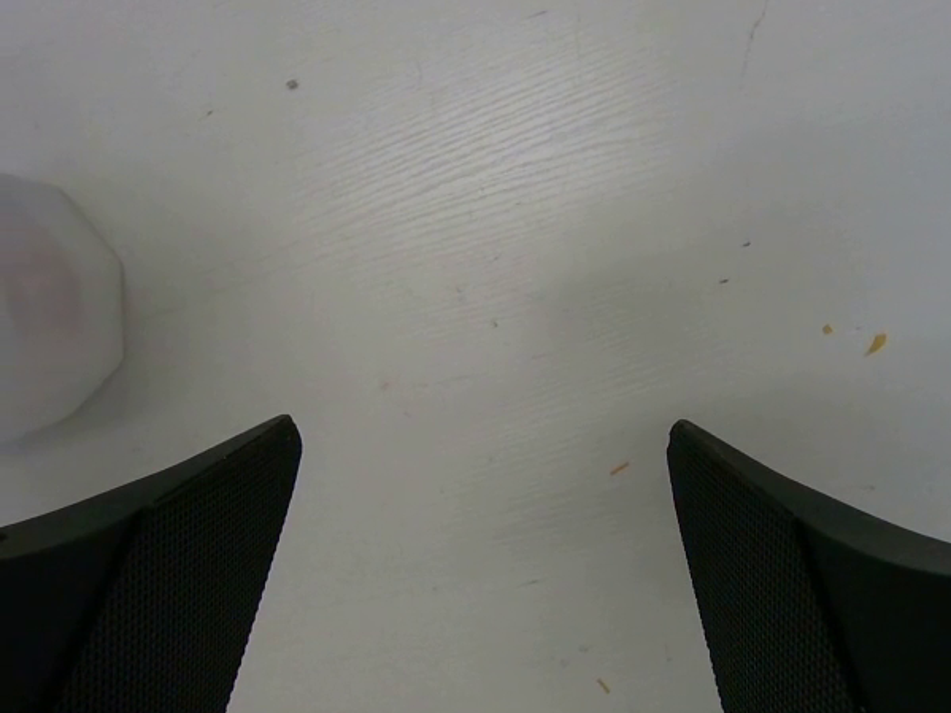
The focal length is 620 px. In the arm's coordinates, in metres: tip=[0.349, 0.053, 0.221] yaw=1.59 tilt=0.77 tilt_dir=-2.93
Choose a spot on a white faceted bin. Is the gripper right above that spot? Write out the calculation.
White faceted bin: at (61, 277)
Spot straight below the gripper: (565, 342)
Offset right in the picture ≈ -0.284 m
Offset up in the picture ≈ 0.034 m
Picture right, in the arm's axes = (cos(yaw), sin(yaw)) = (cos(1.59), sin(1.59)) = (-0.019, 1.000)
Picture up, in the arm's axes = (-sin(yaw), cos(yaw)) = (-1.000, -0.019)
Move = offset right · picture right + offset up · picture up = -0.284 · (-0.019, 1.000) + 0.034 · (-1.000, -0.019) = (-0.029, -0.285) m
New position = tip + move = (0.349, 0.053) + (-0.029, -0.285) = (0.320, -0.232) m
Length of the move = √((-0.029)² + (-0.285)²) = 0.286 m
Lined up (within 0.02 m)? 0.286 ≥ 0.02, so no
